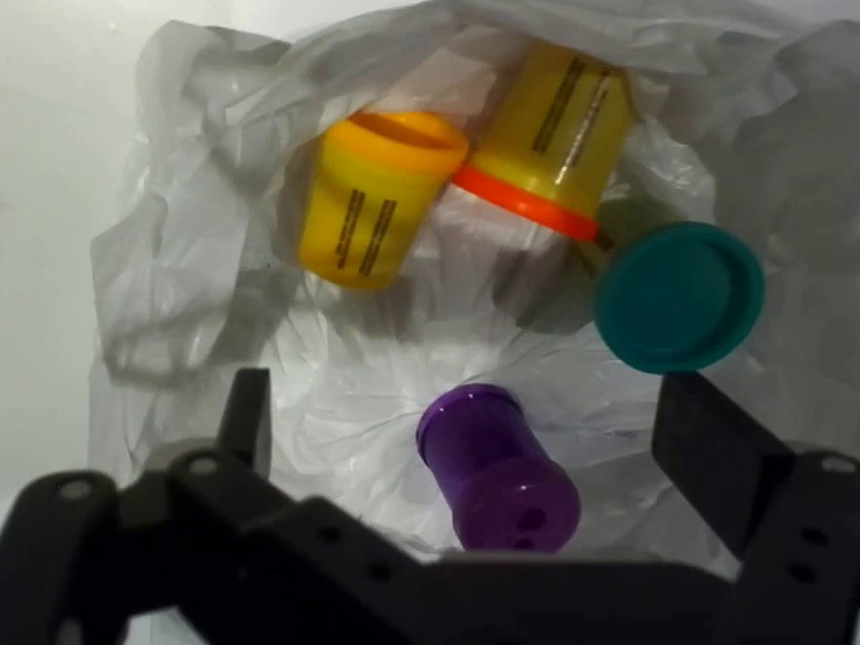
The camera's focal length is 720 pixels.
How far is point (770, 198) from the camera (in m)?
0.24
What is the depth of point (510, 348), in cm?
29.1
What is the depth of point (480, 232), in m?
0.27
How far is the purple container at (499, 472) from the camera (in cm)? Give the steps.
True size ≈ 4.1 cm
Opposite edges: (445, 500), (544, 450)
Size in pixels = √((544 − 445)² + (500 − 450)²) = 111 px
Depth = focal length × true size / size in pixels = 720 × 4.1 / 111 = 26.6 cm
